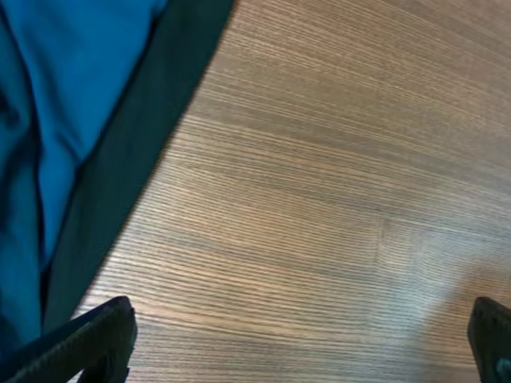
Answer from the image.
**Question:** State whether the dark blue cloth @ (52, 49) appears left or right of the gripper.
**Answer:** Left

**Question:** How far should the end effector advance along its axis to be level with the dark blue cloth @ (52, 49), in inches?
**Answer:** 5.5 inches

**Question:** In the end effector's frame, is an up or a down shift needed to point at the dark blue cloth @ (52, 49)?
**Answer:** Up

